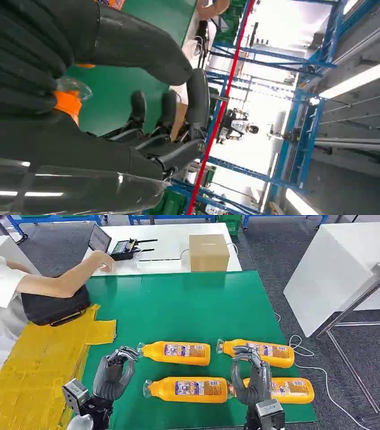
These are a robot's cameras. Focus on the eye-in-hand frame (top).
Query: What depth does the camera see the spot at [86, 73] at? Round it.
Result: 40 centimeters from the camera.
